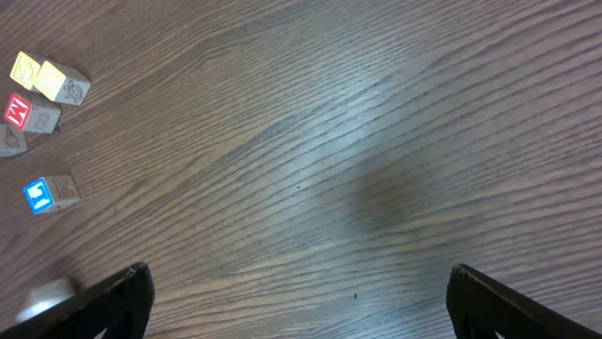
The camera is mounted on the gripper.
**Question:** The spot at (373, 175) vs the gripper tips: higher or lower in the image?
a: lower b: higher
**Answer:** b

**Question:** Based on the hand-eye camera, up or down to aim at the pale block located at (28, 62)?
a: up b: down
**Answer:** a

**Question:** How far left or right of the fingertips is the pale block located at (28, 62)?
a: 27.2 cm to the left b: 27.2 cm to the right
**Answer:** a

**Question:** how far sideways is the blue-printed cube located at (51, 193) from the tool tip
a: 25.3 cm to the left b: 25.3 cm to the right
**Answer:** a

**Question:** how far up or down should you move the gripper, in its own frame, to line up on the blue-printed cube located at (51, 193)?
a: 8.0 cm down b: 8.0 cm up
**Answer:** a

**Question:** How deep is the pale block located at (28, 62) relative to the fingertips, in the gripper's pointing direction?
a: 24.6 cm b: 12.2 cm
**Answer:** a

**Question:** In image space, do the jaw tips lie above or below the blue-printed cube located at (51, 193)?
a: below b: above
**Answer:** a

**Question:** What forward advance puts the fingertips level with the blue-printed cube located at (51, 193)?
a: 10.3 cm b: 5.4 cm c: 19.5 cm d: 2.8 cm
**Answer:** c

